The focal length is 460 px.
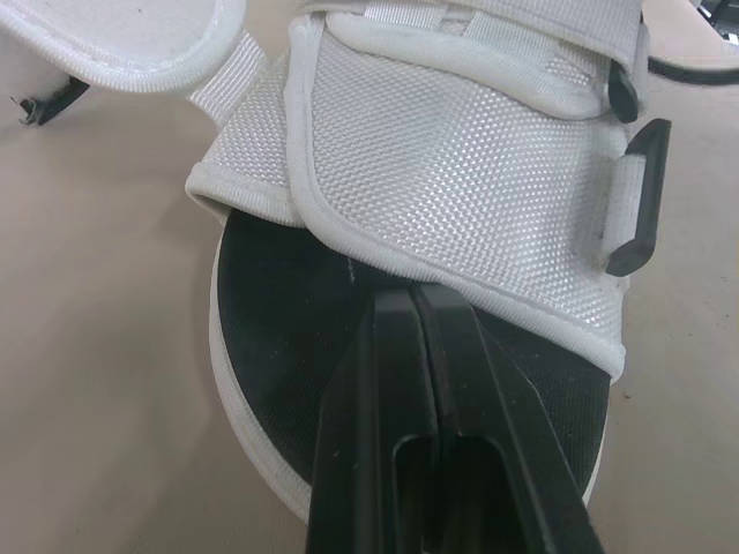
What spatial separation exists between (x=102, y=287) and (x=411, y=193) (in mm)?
83

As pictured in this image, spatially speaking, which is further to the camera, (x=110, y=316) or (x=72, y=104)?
(x=72, y=104)

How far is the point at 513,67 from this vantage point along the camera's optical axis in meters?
0.10

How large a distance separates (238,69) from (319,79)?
0.02 m

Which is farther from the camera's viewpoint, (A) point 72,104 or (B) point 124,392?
(A) point 72,104

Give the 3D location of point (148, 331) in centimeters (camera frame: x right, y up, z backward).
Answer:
(-5.3, -1.3, -10.8)

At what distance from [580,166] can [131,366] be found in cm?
11.8

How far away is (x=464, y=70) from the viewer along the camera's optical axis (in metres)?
0.10

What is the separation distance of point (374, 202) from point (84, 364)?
0.247ft

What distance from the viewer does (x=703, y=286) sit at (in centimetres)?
14.8

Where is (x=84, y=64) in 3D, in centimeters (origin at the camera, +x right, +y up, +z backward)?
(-6.2, 4.6, -9.8)

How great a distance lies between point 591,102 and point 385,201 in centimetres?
6.3

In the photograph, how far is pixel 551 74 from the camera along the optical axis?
0.10 metres

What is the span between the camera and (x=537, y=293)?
3.73 inches

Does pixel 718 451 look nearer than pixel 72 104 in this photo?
Yes

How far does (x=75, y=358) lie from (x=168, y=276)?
2.9 cm

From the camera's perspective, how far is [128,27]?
0.326 ft

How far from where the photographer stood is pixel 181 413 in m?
0.10

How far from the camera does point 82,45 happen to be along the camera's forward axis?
0.319 ft

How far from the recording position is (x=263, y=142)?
0.359 ft

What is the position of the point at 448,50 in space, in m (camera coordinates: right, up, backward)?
(0.018, 0.052, -0.104)
